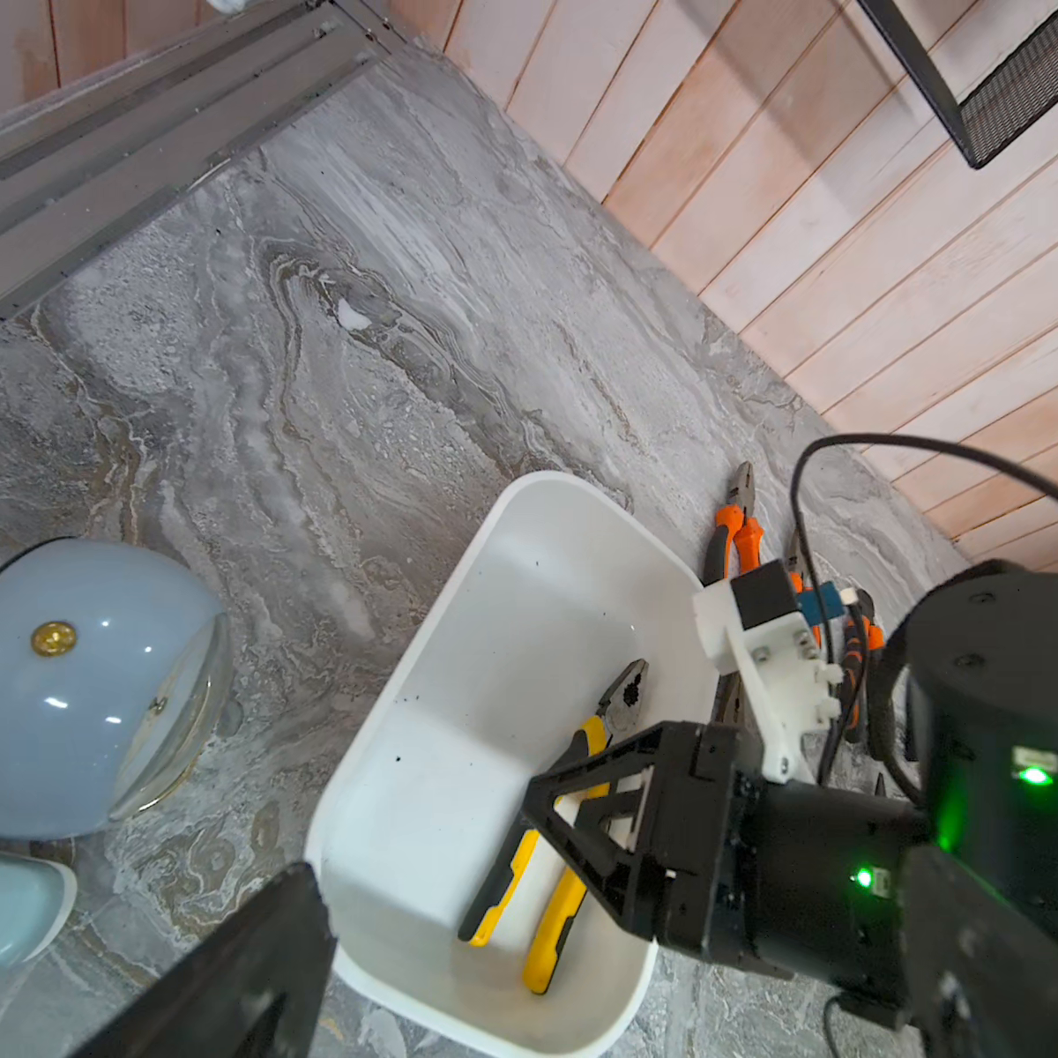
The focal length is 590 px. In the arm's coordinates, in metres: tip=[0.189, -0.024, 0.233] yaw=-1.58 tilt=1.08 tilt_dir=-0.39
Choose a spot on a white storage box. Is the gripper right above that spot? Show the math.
White storage box: pixel (568, 592)
Going straight down, the gripper lands at: (323, 878)
Offset right in the picture ≈ 0.115 m
Offset up in the picture ≈ 0.153 m
Picture right, in the arm's axes = (cos(yaw), sin(yaw)) = (cos(-1.58), sin(-1.58)) = (-0.009, -1.000)
Picture up, in the arm's axes = (-sin(yaw), cos(yaw)) = (1.000, -0.009)
Move = offset right · picture right + offset up · picture up = 0.115 · (-0.009, -1.000) + 0.153 · (1.000, -0.009) = (0.152, -0.116) m
New position = tip + move = (0.189, -0.024) + (0.152, -0.116) = (0.341, -0.140) m
Length of the move = √(0.152² + (-0.116)²) = 0.191 m
Lined up (within 0.02 m)? 0.191 ≥ 0.02, so no
